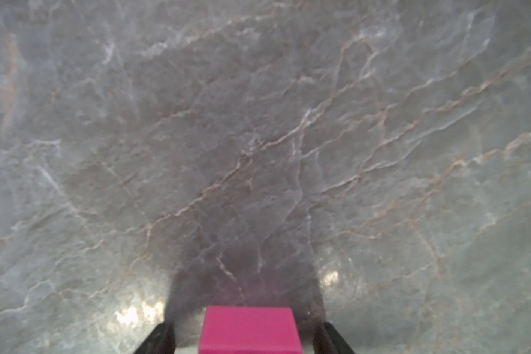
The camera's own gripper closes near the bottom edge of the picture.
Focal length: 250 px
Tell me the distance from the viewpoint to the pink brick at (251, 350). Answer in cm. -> Approx. 7.5 centimeters
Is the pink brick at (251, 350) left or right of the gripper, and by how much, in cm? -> 0.2 centimeters to the right
